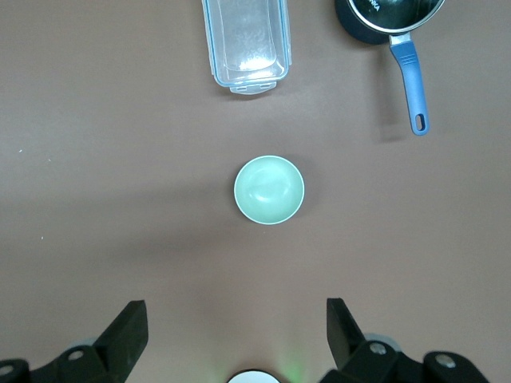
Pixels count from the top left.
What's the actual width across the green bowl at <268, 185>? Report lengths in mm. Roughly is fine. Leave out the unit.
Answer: 139
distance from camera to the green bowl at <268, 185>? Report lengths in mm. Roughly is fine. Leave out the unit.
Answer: 634
